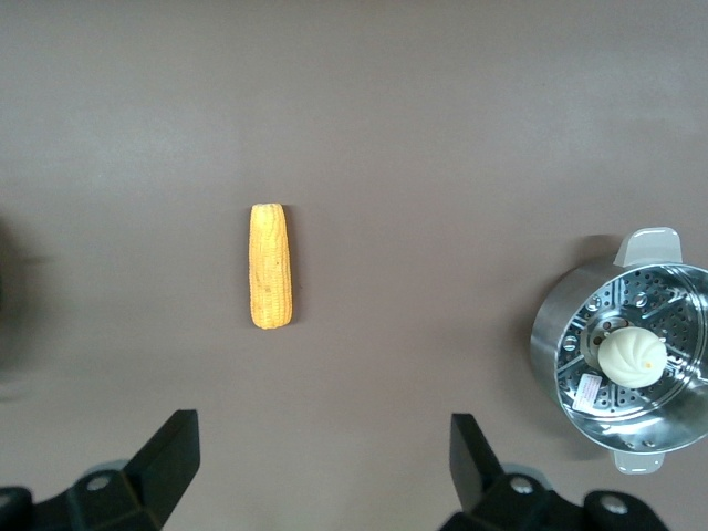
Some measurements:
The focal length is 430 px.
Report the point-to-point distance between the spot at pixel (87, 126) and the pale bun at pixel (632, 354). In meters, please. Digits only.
0.734
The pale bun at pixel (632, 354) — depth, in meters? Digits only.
0.531
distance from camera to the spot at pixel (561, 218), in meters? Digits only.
0.546
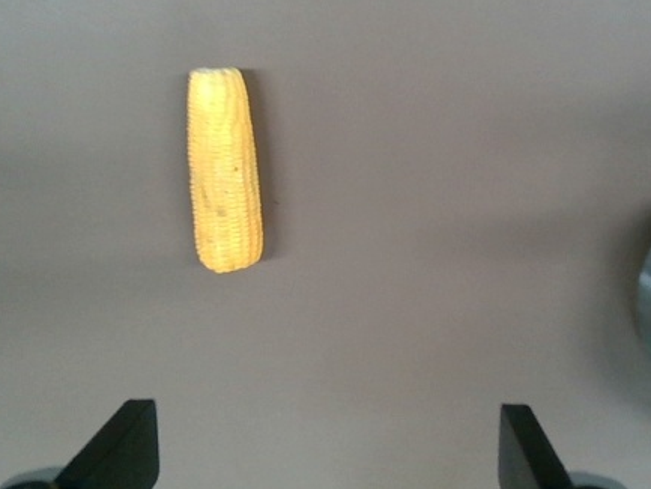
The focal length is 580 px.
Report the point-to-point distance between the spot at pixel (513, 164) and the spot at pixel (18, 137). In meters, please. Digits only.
0.392
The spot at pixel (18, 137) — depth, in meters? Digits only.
0.470
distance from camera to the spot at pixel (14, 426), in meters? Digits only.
0.578
